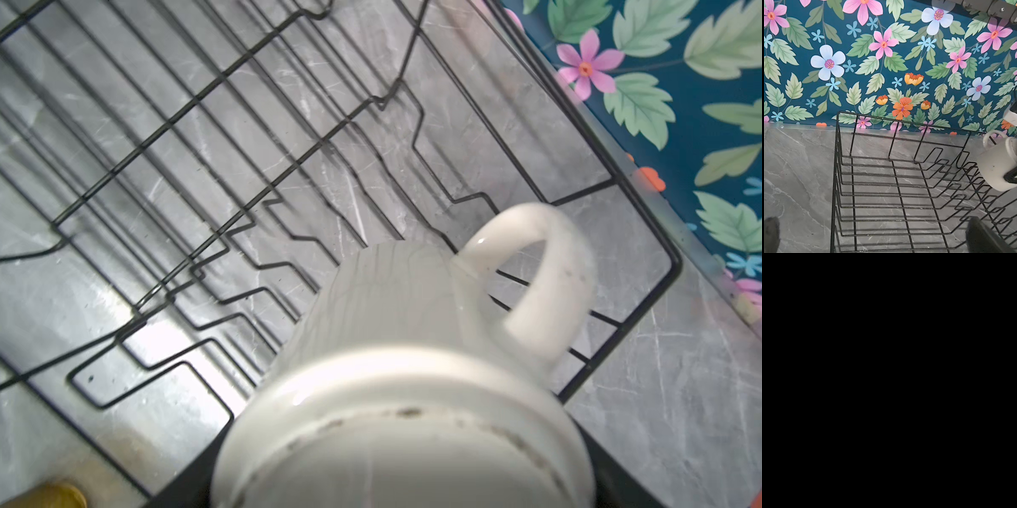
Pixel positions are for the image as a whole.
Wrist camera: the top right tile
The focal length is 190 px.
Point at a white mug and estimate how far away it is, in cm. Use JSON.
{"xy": [997, 164], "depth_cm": 38.1}
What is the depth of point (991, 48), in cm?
56.0
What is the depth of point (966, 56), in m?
0.561
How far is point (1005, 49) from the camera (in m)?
0.570
